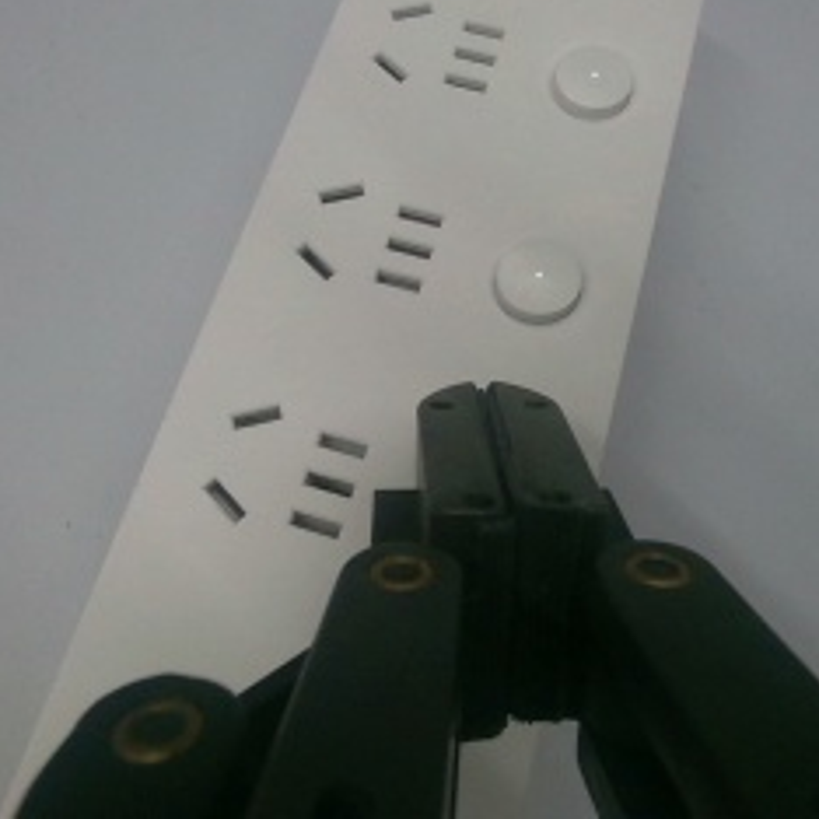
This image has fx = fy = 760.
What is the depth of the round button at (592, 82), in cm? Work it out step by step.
Actual span ≈ 1.2 cm
Edges: (554, 82), (631, 82)
Span in pixels = 631 − 554 = 77 px
Depth = focal length × actual span ÷ span in pixels = 760 × 1.2 ÷ 77 = 11.8 cm
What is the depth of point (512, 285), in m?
0.103
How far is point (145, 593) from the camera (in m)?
0.090
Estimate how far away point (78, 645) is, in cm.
8.8
